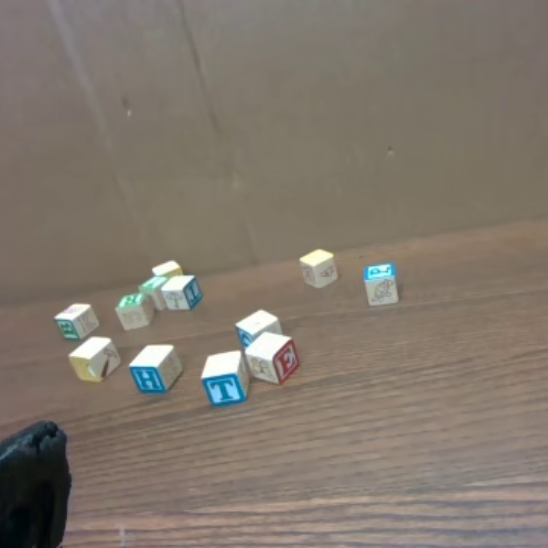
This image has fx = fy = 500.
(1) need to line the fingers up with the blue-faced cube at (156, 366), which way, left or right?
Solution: From what I can see, left.
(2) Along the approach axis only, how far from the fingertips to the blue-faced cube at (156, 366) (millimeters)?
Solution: Still 281 mm.
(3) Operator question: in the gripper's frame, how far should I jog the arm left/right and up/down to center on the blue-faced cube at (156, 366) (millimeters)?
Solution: You'd move 149 mm to the left and 180 mm down.
